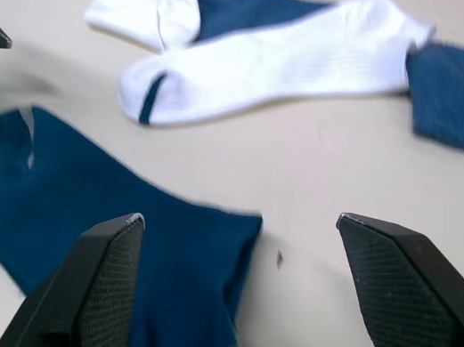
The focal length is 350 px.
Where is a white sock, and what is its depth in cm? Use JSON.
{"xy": [347, 48], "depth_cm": 24.3}
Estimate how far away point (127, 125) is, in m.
0.237
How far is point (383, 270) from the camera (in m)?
0.079
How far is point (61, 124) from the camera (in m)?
0.219
